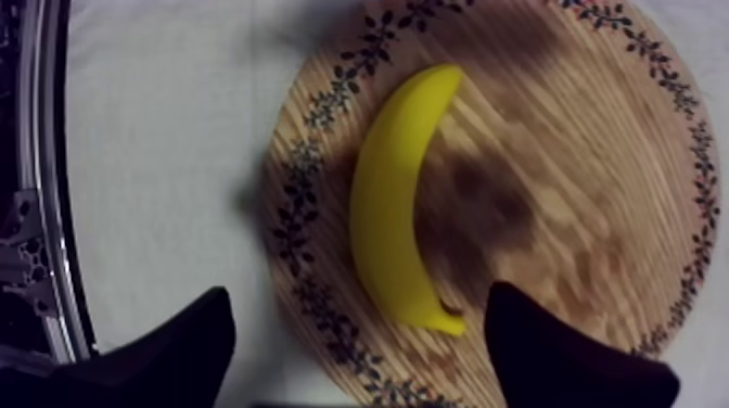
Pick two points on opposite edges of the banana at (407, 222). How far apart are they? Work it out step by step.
Actual size ≈ 12.9 cm
Edges: (406, 81), (408, 326)
Size in the image = √((408 − 406)² + (326 − 81)²) = 245 px
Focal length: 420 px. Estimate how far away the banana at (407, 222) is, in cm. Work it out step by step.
Distance from the camera = focal length × actual size ÷ size in the image = 420 × 12.9 ÷ 245 = 22.1 cm
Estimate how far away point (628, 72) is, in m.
0.219
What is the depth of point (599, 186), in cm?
23.1
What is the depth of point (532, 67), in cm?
22.1
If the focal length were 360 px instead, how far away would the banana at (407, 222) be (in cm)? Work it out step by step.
Distance from the camera = focal length × actual size ÷ size in the image = 360 × 12.9 ÷ 245 = 19.0 cm
